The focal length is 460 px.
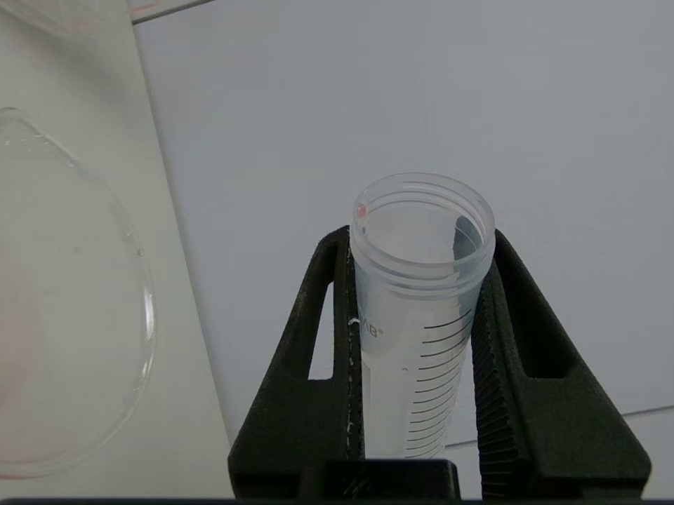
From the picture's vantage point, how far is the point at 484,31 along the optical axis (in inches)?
13.51

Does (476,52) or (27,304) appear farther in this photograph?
(476,52)

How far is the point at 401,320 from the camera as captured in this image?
14.0 cm

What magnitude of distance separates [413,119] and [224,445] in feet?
0.989

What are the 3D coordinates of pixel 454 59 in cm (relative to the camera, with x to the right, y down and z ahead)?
(9.1, -15.0, 34.8)

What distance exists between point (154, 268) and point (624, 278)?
0.350 meters

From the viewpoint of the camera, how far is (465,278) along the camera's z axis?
0.131m

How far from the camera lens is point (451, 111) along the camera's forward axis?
1.149 feet

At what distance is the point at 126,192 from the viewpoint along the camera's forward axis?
12.93 inches

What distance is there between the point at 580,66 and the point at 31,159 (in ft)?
1.197

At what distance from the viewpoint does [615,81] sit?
0.327 meters

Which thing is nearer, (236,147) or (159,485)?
(159,485)

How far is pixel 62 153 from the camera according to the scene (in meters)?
0.278

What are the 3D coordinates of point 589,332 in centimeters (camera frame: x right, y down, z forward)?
(19.4, 6.2, 33.6)

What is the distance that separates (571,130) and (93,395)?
36.1 cm

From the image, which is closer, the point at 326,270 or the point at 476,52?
the point at 326,270

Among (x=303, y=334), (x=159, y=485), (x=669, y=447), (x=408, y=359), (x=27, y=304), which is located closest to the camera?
(x=303, y=334)

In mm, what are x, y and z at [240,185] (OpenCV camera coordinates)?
(-78, -55, 385)

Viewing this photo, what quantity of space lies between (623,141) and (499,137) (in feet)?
0.301

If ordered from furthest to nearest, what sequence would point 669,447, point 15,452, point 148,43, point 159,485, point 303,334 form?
point 148,43
point 669,447
point 159,485
point 15,452
point 303,334

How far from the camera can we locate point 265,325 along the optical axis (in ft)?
1.261

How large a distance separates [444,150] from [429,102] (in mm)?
40

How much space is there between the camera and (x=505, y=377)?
10.8 centimetres
